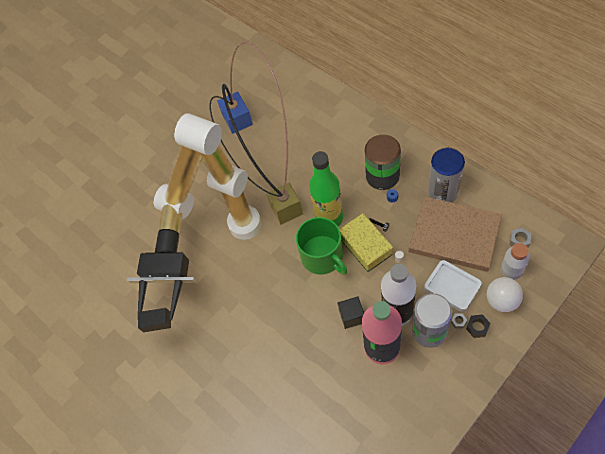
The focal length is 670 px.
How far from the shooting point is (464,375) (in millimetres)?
1249

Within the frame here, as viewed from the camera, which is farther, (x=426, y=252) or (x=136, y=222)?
(x=136, y=222)

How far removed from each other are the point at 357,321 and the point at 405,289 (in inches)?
6.19

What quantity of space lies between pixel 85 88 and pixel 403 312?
0.996 m

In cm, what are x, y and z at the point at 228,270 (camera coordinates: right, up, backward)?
(-15.6, -9.0, -140.4)

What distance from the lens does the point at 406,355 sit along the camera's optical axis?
1279 mm

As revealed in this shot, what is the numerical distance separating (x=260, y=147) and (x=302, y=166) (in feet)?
0.381

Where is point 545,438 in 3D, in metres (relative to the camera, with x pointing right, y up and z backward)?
(0.682, -0.592, -1.869)

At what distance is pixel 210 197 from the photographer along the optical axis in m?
1.492

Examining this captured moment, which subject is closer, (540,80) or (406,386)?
(406,386)

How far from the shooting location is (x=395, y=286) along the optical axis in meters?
1.169

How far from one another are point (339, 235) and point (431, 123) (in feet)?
3.985

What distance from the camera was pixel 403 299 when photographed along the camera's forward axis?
118.6cm

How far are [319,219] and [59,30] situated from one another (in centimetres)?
96.2

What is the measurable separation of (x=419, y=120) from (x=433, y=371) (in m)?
1.339

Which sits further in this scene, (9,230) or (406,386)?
(9,230)

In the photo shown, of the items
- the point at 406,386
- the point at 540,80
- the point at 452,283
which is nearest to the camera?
the point at 406,386

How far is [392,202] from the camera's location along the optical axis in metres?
1.434

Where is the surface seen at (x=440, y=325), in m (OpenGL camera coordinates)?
(0.244, -0.174, -1.175)

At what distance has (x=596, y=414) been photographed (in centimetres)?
181.9

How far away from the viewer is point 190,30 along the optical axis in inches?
68.33

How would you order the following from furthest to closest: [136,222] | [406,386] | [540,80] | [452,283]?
[540,80], [136,222], [452,283], [406,386]

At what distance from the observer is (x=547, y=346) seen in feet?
6.517
